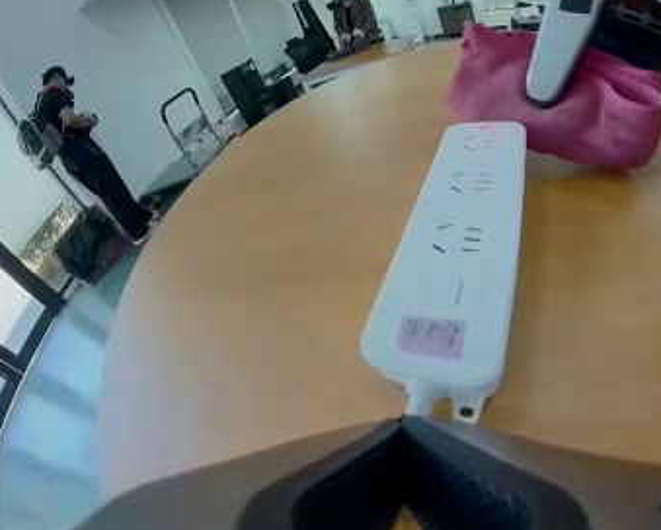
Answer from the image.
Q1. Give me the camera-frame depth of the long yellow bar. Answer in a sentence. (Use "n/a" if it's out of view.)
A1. n/a

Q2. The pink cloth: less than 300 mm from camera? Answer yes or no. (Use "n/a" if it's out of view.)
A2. yes

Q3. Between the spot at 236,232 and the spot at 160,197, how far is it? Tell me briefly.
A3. 3382 mm or so.

